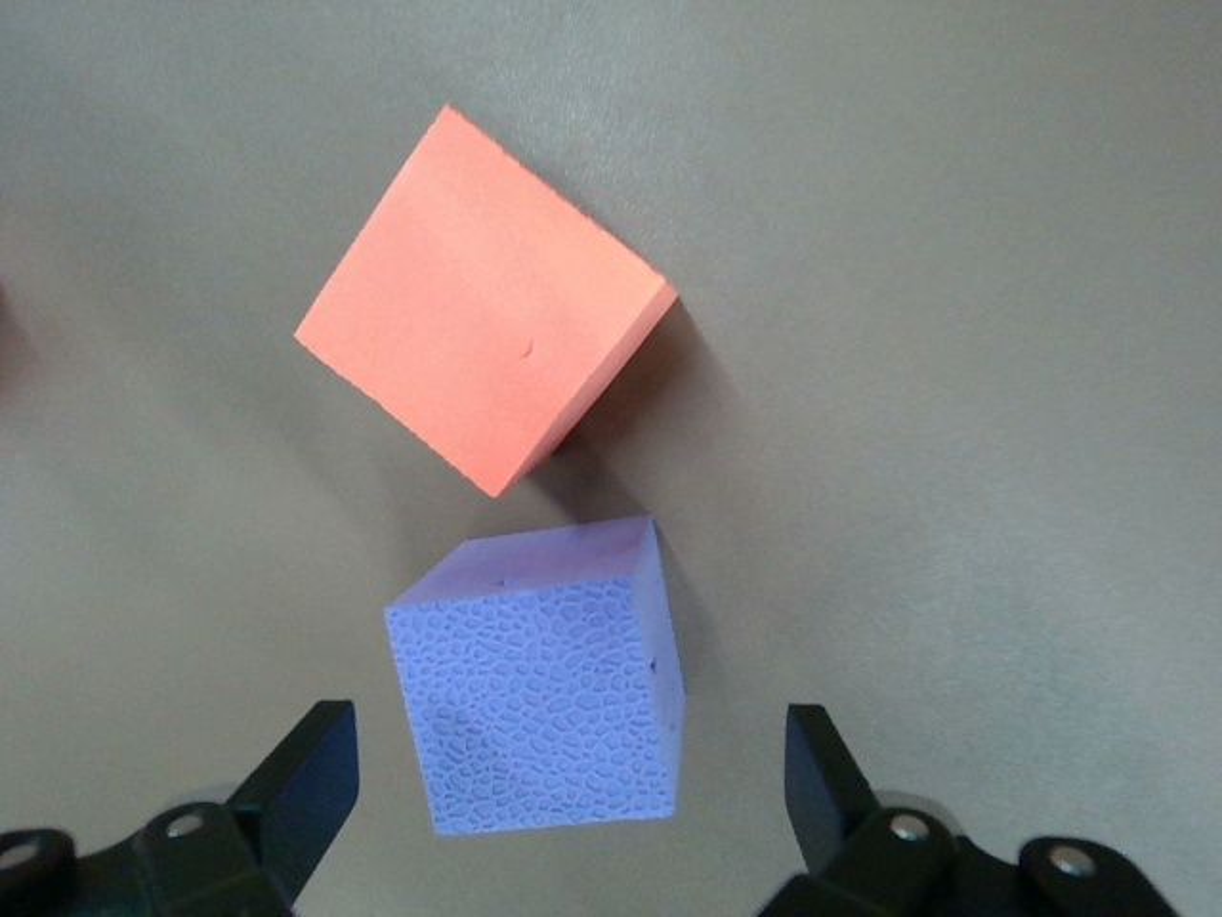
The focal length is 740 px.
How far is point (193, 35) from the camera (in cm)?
21.9
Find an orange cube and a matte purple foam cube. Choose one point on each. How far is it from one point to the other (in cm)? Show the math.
Orange cube: pixel (482, 306), depth ≈ 16.2 cm
Matte purple foam cube: pixel (531, 644), depth ≈ 17.2 cm
Offset across the image ≈ 7.7 cm
Depth offset = 17.2 - 16.2 = 1.0 cm
Total distance = √(offset across the image² + depth offset²) = √(7.7² + 1.0²) = 7.8 cm
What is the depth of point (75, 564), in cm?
25.5
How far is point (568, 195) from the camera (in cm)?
21.3
